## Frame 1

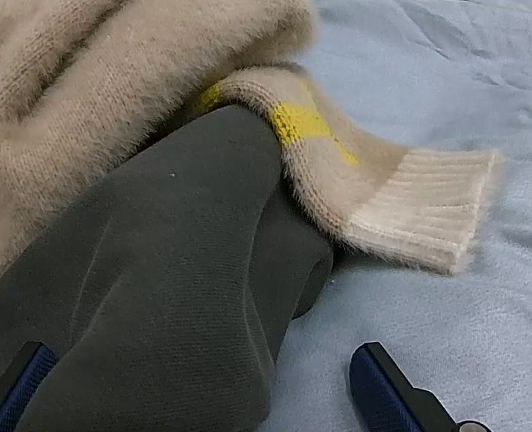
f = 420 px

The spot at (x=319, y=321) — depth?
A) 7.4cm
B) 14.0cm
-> B
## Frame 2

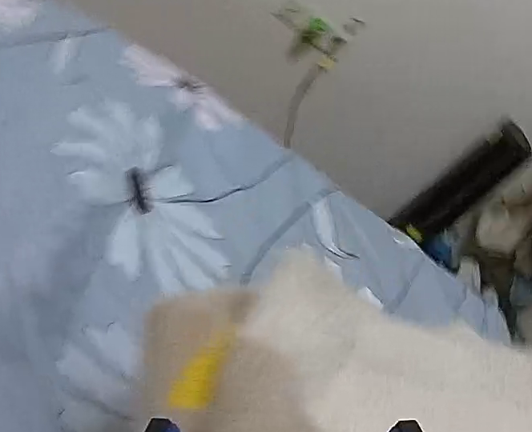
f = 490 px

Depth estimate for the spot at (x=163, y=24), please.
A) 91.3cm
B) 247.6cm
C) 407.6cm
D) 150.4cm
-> D
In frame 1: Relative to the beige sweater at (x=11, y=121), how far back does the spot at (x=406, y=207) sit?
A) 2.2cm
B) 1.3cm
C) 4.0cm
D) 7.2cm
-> C
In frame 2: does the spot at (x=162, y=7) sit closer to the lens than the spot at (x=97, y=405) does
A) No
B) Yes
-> A
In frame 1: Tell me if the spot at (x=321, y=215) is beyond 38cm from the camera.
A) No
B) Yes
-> A
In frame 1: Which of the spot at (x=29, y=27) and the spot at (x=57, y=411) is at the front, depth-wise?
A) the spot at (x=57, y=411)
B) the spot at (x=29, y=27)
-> A
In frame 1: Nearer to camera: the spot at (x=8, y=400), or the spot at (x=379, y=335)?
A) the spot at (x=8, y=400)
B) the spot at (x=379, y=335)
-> A
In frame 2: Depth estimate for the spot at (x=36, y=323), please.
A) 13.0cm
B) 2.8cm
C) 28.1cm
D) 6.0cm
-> C
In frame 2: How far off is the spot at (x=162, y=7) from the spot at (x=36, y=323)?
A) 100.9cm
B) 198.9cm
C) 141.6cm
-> C
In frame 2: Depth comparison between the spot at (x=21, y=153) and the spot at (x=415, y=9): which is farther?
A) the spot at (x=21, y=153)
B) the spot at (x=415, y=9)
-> B
